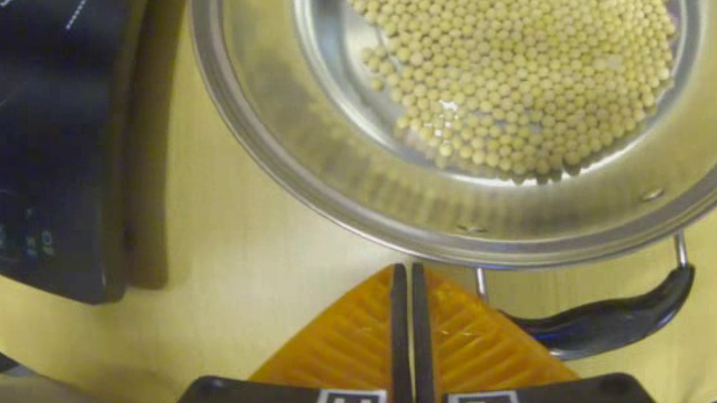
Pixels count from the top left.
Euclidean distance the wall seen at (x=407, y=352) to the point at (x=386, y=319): No wall in view
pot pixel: (x=491, y=25)
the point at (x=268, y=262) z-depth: 21 centimetres
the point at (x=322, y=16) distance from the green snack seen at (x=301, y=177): Not found
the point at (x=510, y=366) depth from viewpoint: 9 centimetres
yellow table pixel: (x=224, y=264)
